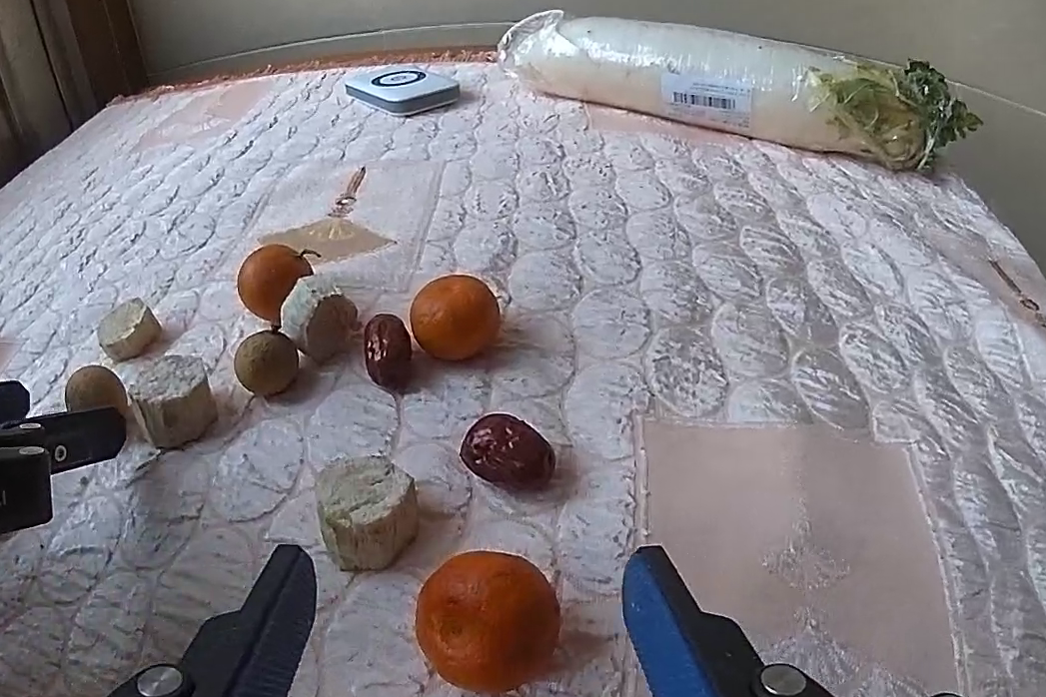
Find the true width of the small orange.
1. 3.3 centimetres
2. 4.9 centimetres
1
